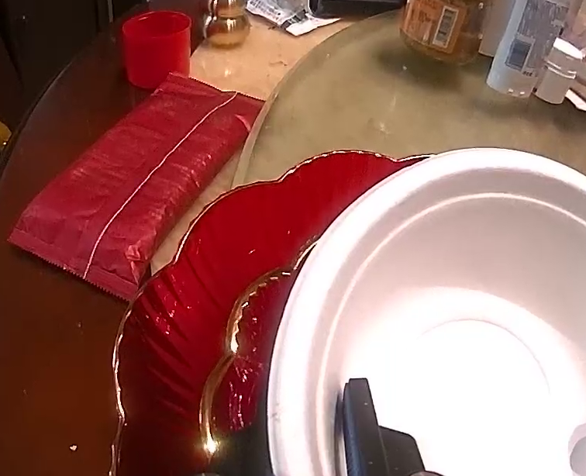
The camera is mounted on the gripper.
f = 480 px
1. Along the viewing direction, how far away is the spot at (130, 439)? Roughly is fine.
11 cm or so.
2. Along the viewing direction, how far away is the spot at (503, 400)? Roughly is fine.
13 cm or so.
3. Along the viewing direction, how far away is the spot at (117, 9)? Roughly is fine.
146 cm or so.
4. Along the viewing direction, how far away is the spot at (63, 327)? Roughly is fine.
21 cm or so.
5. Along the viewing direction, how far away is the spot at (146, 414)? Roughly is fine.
11 cm or so.
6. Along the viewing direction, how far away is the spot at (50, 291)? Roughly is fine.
22 cm or so.
